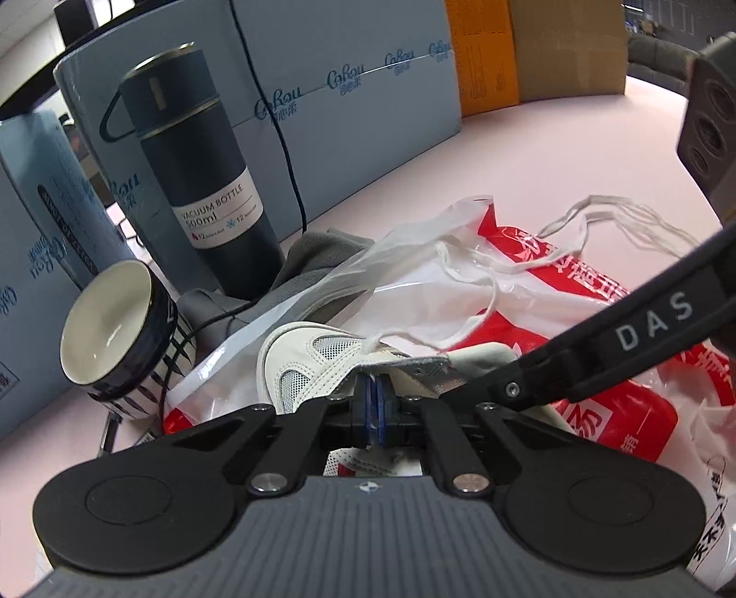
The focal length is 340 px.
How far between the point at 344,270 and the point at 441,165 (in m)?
0.258

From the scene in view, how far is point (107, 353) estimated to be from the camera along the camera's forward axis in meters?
0.233

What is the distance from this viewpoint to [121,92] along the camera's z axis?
15.1 centimetres

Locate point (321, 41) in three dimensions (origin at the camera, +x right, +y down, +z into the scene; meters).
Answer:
(-0.048, -0.264, 0.277)

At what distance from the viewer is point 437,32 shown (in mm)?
366

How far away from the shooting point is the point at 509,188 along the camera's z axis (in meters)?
0.351

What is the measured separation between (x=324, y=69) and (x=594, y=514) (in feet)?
1.265

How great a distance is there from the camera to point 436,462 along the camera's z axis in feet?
0.229

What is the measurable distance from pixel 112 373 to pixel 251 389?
0.334ft

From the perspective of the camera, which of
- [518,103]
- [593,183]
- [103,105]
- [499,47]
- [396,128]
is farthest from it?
[518,103]

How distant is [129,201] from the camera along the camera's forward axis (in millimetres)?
233

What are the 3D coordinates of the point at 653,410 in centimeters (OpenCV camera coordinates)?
(15.9, 6.2, 13.6)

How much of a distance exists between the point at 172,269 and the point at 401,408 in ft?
0.884

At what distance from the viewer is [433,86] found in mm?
408

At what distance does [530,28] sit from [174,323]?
74.7 cm

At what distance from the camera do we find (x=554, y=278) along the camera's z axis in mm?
239

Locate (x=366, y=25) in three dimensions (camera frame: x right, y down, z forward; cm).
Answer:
(-0.3, -30.9, 29.8)

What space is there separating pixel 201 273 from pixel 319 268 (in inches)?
5.18

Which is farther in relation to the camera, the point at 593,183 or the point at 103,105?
the point at 593,183

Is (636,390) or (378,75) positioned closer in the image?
(636,390)

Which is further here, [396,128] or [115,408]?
[396,128]

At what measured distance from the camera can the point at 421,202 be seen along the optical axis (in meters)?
0.367

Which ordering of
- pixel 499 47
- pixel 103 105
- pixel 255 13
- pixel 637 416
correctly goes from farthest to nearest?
pixel 499 47 → pixel 255 13 → pixel 103 105 → pixel 637 416
